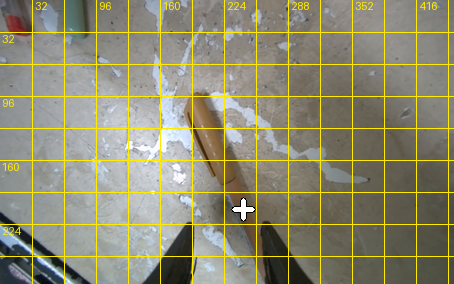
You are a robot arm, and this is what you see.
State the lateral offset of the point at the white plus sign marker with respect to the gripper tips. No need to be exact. right 0.01 meters
